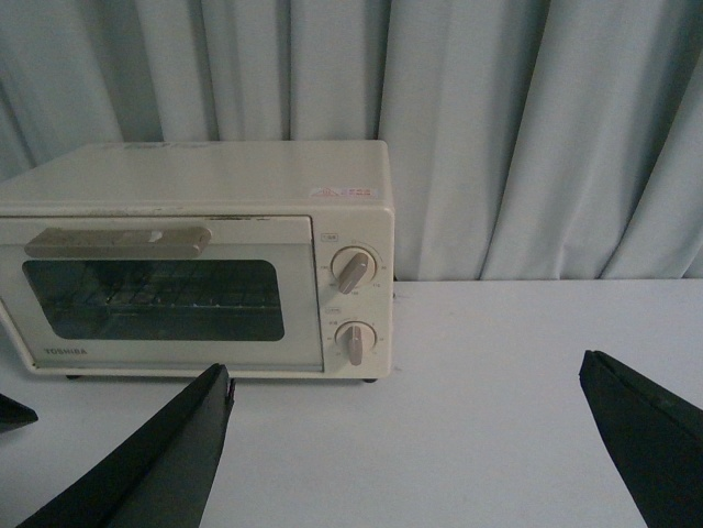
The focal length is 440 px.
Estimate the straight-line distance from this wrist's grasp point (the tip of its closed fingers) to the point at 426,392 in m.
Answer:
0.37

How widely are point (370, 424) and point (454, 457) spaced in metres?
0.08

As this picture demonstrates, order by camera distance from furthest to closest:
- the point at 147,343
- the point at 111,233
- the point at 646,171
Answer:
the point at 646,171
the point at 147,343
the point at 111,233

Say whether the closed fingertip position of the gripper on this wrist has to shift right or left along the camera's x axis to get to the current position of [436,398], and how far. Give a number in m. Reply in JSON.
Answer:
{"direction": "right", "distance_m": 0.077}

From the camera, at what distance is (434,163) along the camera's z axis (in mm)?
516

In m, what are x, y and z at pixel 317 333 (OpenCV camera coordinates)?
(-0.031, 0.058, 0.395)

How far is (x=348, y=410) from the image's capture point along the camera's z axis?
1.404 feet

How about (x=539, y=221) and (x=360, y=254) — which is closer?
(x=360, y=254)

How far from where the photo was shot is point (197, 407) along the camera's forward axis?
0.08 m

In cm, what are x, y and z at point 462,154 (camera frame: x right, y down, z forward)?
(13.1, -13.6, 51.8)

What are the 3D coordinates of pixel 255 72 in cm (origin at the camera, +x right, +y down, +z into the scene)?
(-10.2, -20.9, 46.1)

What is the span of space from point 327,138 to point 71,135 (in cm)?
29.5

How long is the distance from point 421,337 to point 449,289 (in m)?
0.11

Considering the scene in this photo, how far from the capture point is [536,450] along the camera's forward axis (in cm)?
38.8

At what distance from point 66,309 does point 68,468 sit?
13.8cm

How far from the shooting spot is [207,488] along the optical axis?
8.8 cm

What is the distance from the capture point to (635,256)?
0.60 meters

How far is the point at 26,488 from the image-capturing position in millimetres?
358

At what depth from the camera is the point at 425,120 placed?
19.12 inches

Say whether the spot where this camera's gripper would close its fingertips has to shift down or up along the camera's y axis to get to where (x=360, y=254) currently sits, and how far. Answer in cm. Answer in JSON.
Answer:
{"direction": "up", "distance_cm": 3.4}

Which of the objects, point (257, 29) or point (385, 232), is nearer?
point (385, 232)

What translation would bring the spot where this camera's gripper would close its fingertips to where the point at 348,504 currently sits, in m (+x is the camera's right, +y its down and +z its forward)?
(-0.011, 0.165, 0.246)

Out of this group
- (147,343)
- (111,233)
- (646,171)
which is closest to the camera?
(111,233)

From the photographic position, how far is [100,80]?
47.5 cm

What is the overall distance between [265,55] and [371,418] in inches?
15.12

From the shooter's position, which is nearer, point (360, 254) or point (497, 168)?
point (360, 254)

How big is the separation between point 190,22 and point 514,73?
1.141 feet
